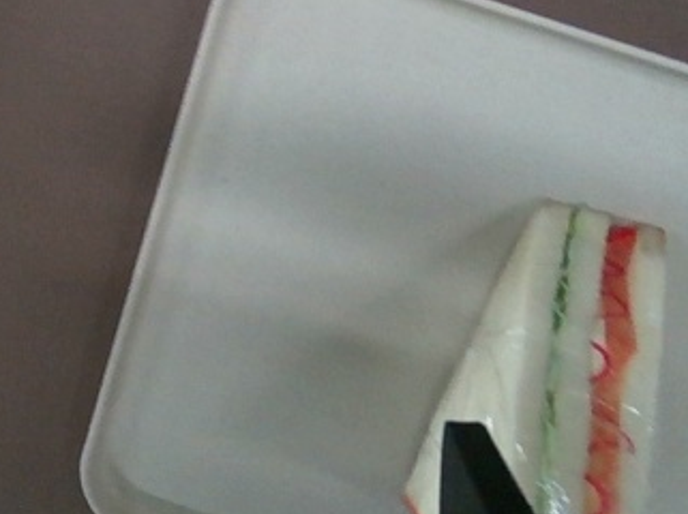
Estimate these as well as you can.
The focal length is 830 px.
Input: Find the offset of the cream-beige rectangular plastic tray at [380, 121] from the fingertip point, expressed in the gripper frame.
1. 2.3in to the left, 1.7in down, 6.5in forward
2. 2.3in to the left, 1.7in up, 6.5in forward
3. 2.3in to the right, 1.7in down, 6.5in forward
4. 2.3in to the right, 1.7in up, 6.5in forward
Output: 4.
